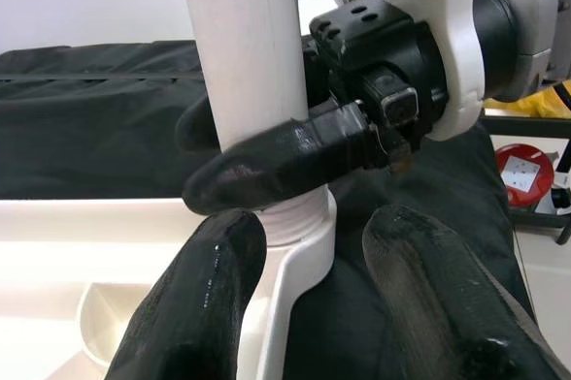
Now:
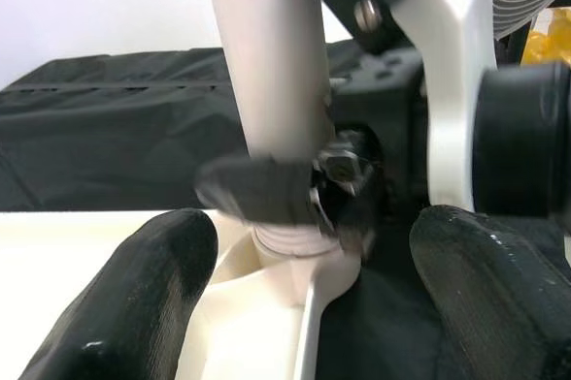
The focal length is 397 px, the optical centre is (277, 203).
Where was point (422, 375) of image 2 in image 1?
[363, 364]
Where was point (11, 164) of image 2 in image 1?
out of view
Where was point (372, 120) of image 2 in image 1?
moved
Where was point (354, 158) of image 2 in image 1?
moved
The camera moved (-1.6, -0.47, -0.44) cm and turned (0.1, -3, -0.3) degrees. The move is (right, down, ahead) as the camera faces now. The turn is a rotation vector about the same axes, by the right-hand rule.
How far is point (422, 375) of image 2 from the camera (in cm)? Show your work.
In image 1: (363, 364)
Lens distortion: small
Corrected for the turn = (363, 364) rotated by (-0.1, 3, 0.3) degrees = (384, 367)
Shift in x = 384 − 422 = -38 px
Pixels from centre = 384 − 277 = 107 px
Depth = (focal length × move right − pixels from centre × move ahead) ÷ shift = (397 × (-1.6) − 107 × (-0.44)) ÷ (-38) = (-635.2 − (-47.08)) ÷ (-38) = -588.12 ÷ (-38) = 15.5 cm
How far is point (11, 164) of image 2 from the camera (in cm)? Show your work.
In image 1: out of view, so can't triangulate
Estimated depth ≈ 33.4 cm
